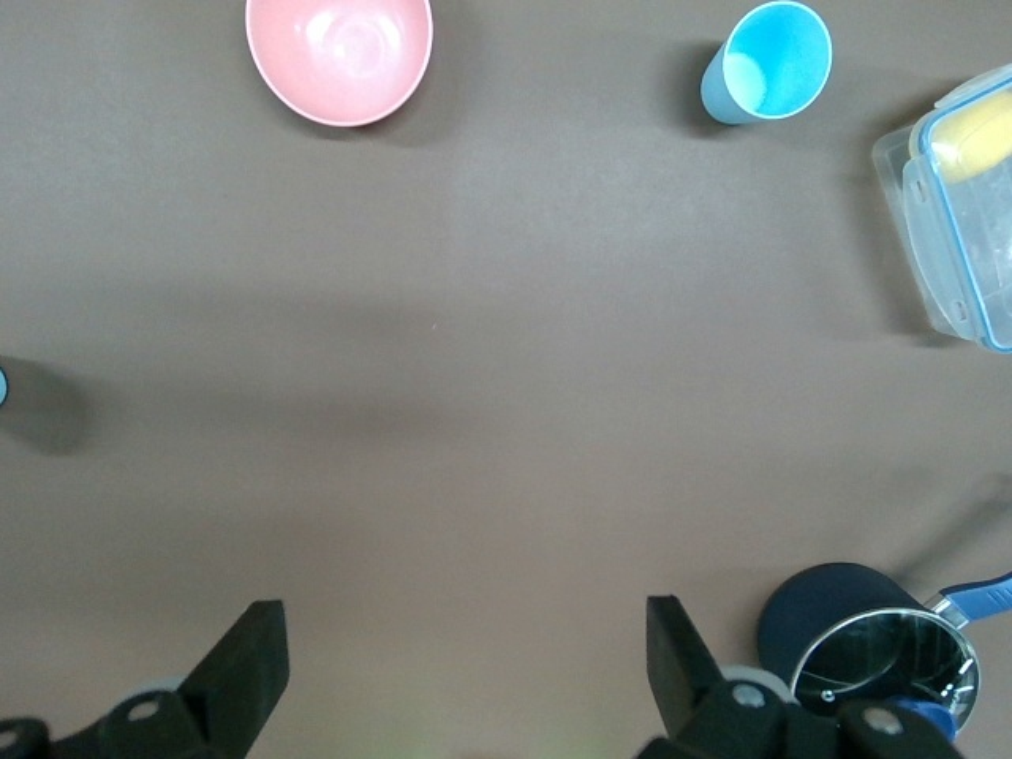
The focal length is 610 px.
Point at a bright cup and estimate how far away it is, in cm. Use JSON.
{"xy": [770, 67], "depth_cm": 48.1}
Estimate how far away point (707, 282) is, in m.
0.536
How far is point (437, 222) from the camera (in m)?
0.519
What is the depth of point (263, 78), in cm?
49.0
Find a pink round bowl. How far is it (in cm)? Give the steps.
Position in the image: (342, 62)
Opposite edges: (256, 63), (426, 63)
Size in the image = 426 − 256 = 170 px
Real size ≈ 12.5 cm
Distance from the camera = focal length × real size ÷ size in the image = 610 × 12.5 ÷ 170 = 44.9 cm
